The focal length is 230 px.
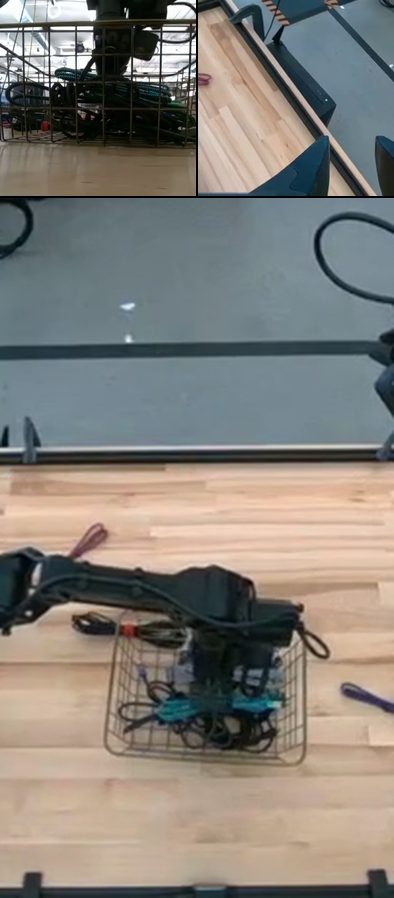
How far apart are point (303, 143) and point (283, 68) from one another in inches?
23.90

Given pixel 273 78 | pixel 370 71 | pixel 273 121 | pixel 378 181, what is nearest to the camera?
pixel 273 121

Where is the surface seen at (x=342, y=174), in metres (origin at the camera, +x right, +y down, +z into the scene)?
(0.108, 0.180, 0.530)

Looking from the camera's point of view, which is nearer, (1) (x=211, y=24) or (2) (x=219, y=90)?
(2) (x=219, y=90)

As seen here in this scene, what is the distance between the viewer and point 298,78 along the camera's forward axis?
1088mm

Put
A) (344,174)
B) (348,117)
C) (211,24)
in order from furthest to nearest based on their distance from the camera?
1. (348,117)
2. (211,24)
3. (344,174)

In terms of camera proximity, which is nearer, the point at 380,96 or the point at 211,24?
the point at 211,24

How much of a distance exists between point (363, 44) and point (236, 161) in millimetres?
1626

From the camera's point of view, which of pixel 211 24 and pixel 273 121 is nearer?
pixel 273 121

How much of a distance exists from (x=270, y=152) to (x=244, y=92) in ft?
0.568

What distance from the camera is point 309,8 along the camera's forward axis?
206.0 centimetres

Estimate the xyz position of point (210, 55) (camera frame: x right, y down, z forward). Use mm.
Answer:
(-228, -114, 681)

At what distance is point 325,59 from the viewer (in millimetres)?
1788

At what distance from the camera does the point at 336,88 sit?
1659 millimetres

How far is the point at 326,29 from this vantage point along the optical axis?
1.947 metres

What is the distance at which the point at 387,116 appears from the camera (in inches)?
61.49

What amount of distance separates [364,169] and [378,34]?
3.889 ft

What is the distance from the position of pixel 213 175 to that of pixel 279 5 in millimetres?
1797

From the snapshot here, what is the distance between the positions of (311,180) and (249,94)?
576 mm

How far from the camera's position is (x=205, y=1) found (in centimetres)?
76.4

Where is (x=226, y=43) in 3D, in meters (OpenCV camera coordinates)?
(-0.194, -0.153, 0.706)

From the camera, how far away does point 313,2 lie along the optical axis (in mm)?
2099

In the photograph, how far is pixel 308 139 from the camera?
0.572m
